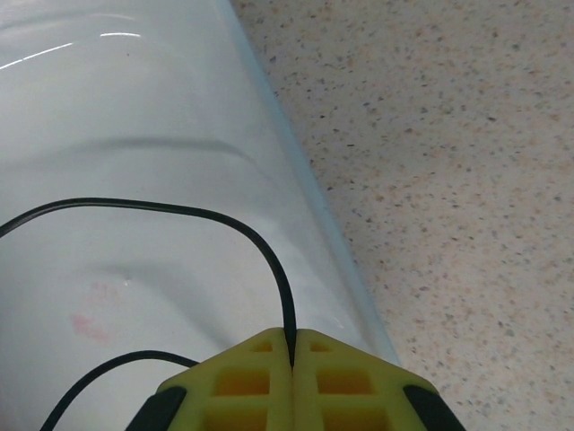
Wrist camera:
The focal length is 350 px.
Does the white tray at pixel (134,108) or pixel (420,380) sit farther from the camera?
The white tray at pixel (134,108)

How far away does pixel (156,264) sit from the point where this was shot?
Around 15.9 cm

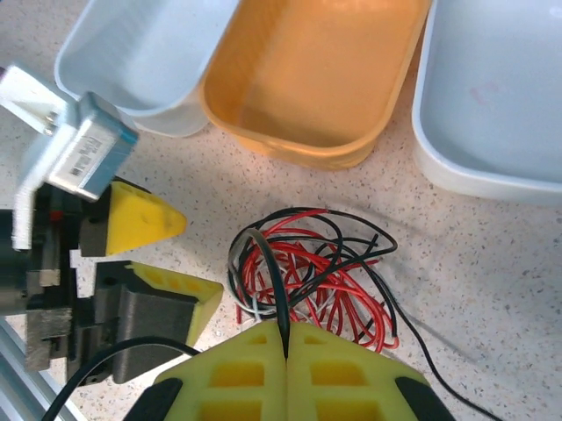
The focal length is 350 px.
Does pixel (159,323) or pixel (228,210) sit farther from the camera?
Pixel (228,210)

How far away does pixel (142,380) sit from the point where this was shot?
Around 29.2 cm

